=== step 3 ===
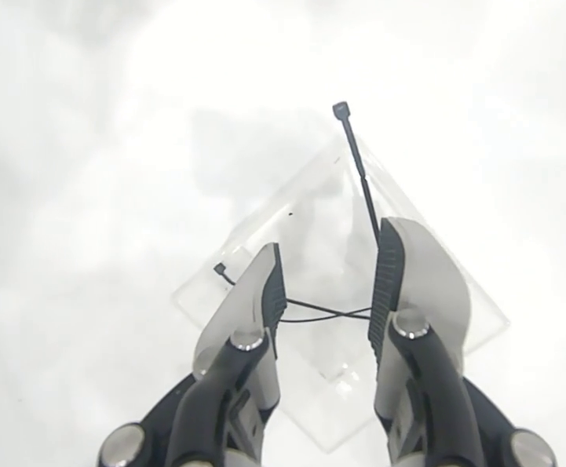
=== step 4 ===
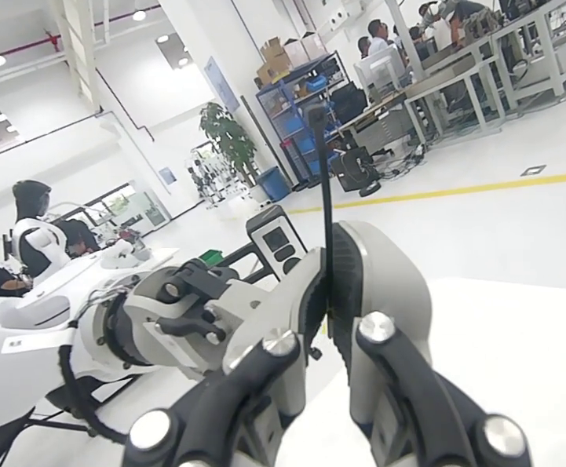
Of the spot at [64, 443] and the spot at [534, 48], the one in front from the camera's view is the spot at [64, 443].
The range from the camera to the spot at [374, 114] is 3966 mm.
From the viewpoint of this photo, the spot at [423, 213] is 2486 mm away.
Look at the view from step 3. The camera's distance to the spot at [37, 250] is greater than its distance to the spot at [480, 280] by 31 mm.
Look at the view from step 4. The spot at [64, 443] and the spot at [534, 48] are 4909 mm apart.
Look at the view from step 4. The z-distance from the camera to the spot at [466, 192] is 2400 mm.
